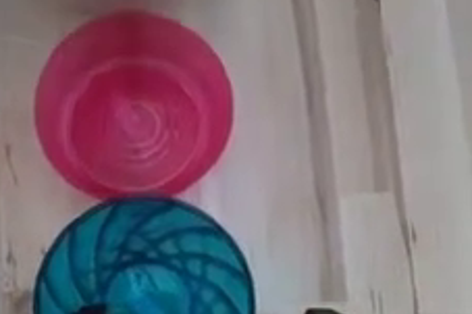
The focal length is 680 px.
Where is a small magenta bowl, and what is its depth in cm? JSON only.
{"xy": [132, 105], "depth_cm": 43.6}
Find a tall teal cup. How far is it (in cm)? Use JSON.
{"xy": [146, 304], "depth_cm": 27.0}
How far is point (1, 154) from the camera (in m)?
0.442
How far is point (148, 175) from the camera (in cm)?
43.3
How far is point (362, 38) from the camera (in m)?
0.450
